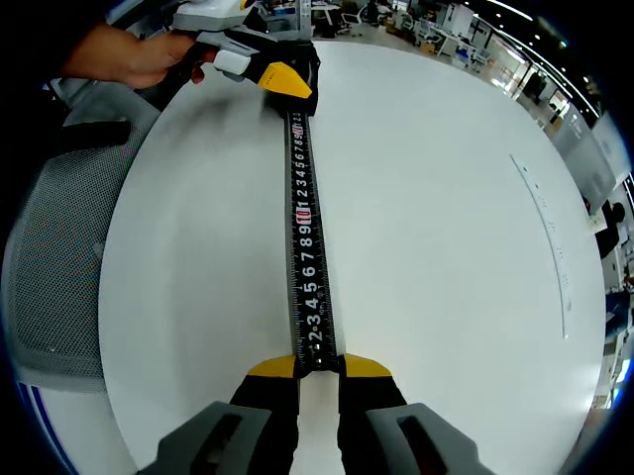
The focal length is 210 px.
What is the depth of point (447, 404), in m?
0.115
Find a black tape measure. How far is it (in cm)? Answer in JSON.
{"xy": [309, 289], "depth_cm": 12.1}
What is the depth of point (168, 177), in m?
0.171
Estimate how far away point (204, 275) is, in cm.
14.3
